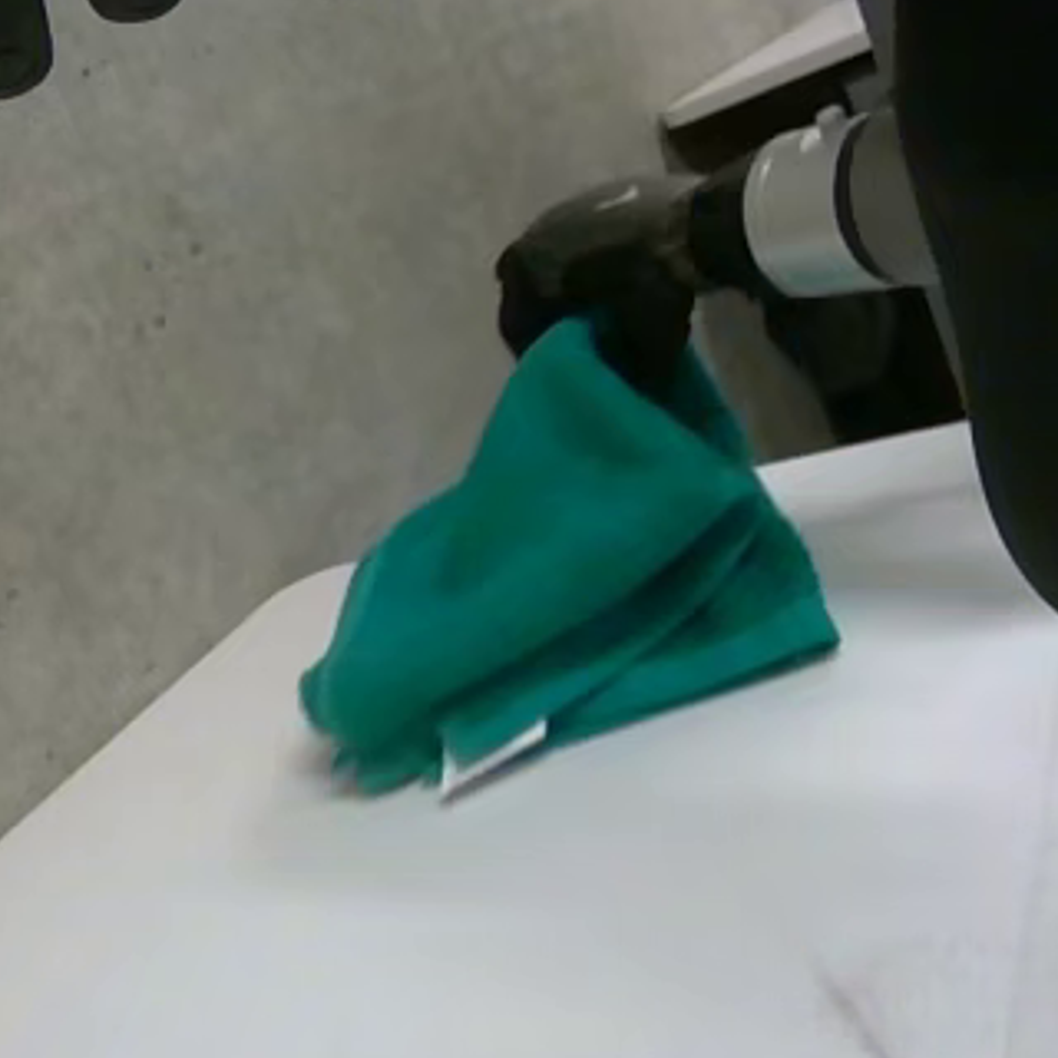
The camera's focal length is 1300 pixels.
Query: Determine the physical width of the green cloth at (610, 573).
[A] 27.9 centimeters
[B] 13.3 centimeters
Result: B
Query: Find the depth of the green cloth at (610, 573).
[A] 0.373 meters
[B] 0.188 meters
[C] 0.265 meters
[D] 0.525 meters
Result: D
